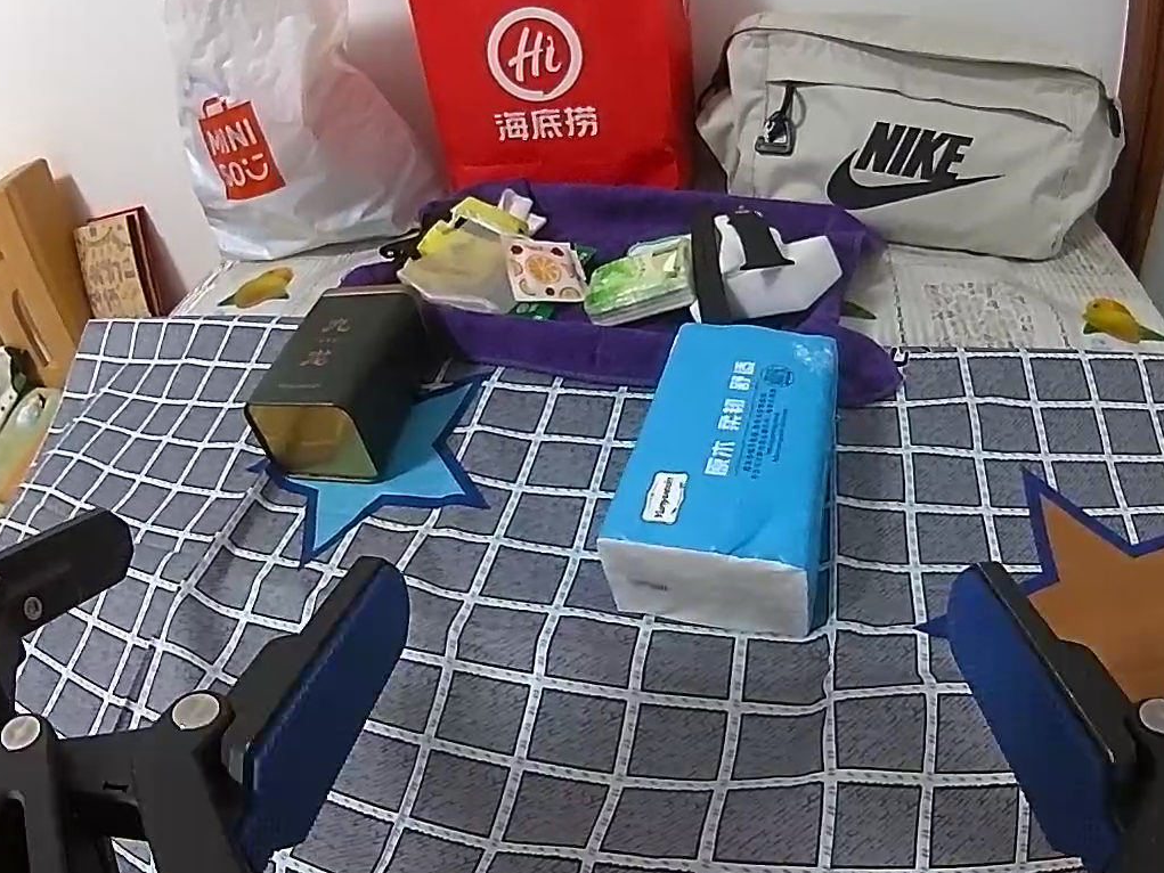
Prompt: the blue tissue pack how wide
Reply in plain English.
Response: Roughly 0.091 metres.

